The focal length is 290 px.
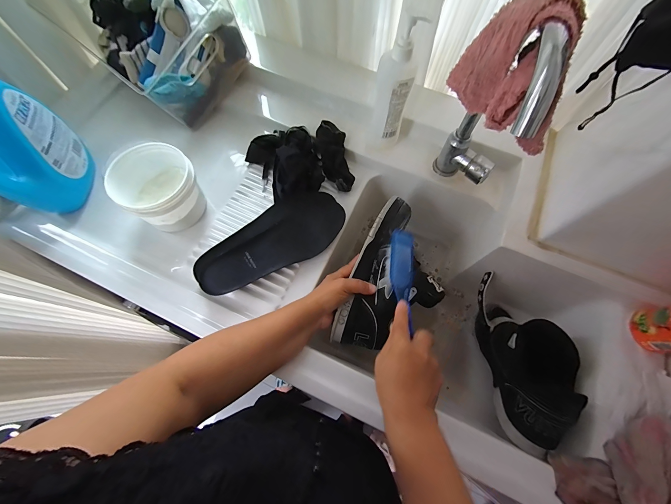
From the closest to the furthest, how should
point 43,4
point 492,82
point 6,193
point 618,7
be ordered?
point 492,82 → point 618,7 → point 6,193 → point 43,4

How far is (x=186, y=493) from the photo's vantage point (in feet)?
0.598

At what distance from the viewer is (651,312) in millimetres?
425

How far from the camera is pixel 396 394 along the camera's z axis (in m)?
0.318

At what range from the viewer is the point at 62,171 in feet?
1.606

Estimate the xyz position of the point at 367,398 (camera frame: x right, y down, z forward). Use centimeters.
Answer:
(4.4, 20.1, 39.0)

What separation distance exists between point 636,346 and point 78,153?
0.989 meters

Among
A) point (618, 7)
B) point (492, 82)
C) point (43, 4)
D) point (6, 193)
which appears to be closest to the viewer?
point (492, 82)

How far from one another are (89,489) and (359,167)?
0.553 m

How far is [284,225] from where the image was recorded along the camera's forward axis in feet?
1.632

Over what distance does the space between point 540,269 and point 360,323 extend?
38.6cm

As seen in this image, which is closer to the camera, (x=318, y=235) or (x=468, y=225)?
(x=318, y=235)

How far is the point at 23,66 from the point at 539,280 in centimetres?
111.1

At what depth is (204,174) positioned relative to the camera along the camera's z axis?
685mm

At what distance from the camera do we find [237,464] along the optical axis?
0.675 ft

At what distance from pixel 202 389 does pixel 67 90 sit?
2.491 feet

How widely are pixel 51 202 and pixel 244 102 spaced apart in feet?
1.373

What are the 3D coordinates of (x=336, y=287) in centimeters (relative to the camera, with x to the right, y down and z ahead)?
(0.2, 5.3, 43.5)

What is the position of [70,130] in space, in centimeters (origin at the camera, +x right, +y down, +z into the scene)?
(-48.7, -22.2, 52.3)

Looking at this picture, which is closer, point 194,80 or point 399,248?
point 399,248

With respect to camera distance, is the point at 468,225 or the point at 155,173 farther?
the point at 468,225

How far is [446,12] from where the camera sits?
523 millimetres

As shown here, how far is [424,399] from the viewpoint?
0.316 metres
